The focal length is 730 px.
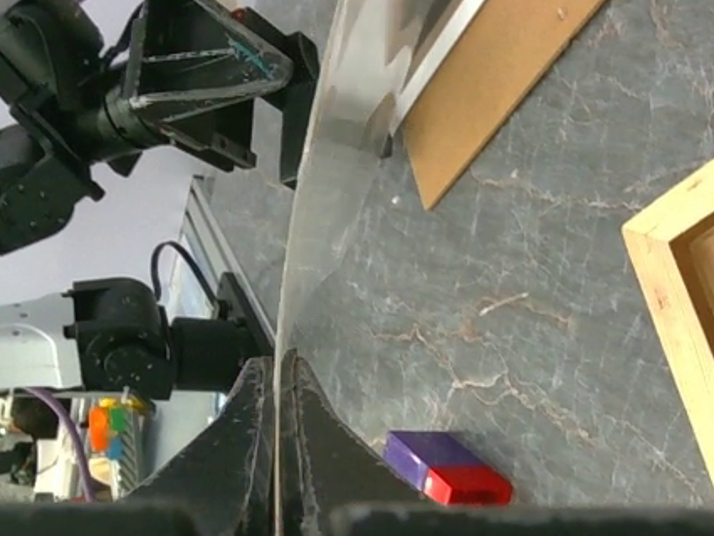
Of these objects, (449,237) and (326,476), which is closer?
(326,476)

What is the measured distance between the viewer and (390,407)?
16.27 inches

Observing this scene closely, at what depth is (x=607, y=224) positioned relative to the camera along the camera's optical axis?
28.8cm

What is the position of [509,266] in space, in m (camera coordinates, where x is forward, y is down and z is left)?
(0.336, -0.001, -0.068)

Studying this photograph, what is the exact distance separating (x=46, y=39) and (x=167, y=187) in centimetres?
46.4

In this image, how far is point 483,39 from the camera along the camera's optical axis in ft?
1.189

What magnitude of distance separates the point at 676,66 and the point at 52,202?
353mm

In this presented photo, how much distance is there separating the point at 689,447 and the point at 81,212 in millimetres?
731

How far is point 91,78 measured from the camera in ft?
1.385

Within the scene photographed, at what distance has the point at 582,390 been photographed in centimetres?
28.9

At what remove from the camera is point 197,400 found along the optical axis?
2.465 feet

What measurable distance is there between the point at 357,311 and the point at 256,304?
0.188 m

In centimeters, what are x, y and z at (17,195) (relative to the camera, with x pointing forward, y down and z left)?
(43.5, -4.5, 21.2)

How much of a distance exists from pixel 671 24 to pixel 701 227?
0.274 feet

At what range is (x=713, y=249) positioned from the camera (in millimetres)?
238

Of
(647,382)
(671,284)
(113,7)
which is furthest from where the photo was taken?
(113,7)

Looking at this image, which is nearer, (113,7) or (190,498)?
(190,498)

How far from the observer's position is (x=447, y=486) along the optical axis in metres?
0.309

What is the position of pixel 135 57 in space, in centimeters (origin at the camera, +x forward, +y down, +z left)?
(35.1, -10.3, 11.0)

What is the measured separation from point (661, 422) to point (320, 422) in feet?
0.626

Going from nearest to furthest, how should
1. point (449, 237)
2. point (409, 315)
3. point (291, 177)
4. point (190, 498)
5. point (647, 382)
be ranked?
point (190, 498)
point (647, 382)
point (449, 237)
point (409, 315)
point (291, 177)

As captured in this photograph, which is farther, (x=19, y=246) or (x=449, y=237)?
(x=19, y=246)

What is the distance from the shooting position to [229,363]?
58.8 cm
